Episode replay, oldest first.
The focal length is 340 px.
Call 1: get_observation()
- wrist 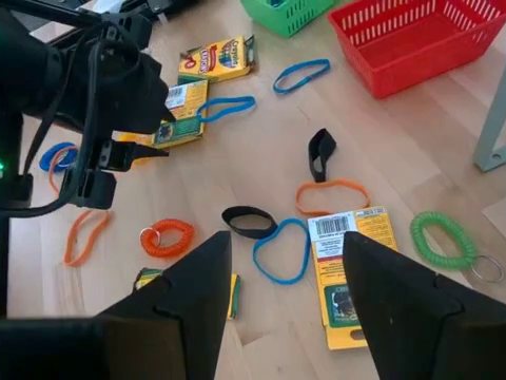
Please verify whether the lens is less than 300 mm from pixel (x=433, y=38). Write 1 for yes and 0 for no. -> 0
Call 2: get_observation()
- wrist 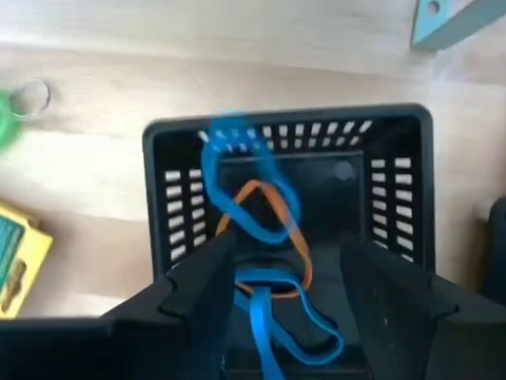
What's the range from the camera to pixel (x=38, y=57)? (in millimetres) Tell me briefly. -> Approximately 195 mm.
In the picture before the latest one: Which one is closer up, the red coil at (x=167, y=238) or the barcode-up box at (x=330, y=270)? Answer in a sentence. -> The barcode-up box is nearer the lens.
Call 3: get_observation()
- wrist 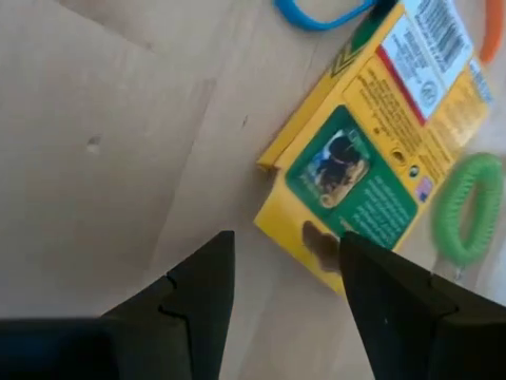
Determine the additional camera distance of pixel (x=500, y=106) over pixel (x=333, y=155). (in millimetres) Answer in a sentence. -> My estimate is 59 mm.
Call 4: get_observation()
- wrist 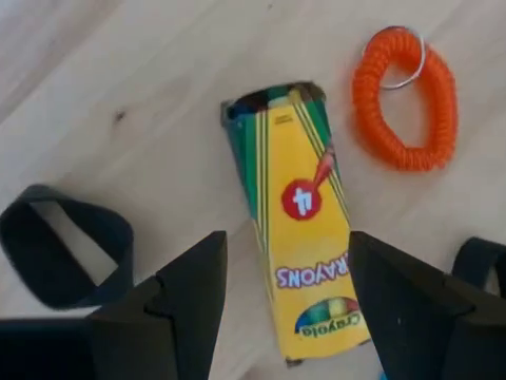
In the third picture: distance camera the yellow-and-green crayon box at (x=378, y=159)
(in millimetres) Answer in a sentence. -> It's about 122 mm away.
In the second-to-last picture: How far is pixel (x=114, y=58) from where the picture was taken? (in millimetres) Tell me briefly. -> Looks like 88 mm.
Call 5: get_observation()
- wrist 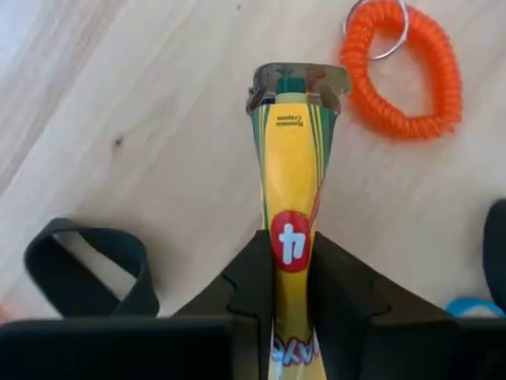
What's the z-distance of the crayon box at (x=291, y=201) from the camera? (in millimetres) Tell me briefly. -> Approximately 84 mm.
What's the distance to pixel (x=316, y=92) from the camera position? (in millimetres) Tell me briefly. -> About 92 mm.
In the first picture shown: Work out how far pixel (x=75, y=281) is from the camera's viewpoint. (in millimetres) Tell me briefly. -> Around 372 mm.
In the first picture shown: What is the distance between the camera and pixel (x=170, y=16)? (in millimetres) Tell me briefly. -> Maybe 582 mm.
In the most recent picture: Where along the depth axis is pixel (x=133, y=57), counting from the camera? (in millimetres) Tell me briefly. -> Maybe 141 mm.
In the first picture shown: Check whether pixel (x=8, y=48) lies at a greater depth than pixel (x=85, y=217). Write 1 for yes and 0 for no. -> 0
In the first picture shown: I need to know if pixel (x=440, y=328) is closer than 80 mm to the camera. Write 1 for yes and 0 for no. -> 1
